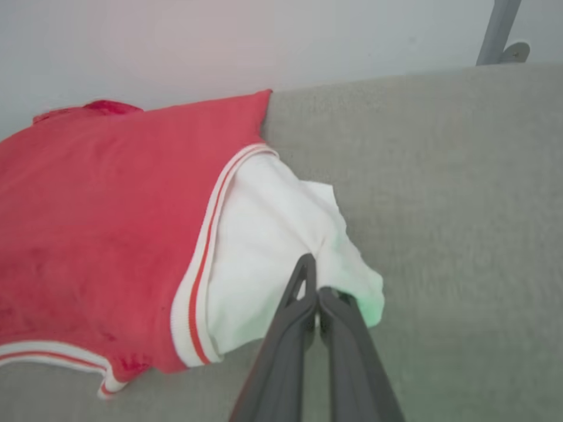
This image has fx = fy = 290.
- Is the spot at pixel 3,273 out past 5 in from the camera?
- Yes.
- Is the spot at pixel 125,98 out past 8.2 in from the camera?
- Yes.
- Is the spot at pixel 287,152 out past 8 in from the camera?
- Yes.
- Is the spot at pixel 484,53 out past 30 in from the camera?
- No.
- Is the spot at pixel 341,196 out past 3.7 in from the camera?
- Yes.
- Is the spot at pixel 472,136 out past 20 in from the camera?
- No.
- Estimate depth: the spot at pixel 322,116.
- 11.4 in.
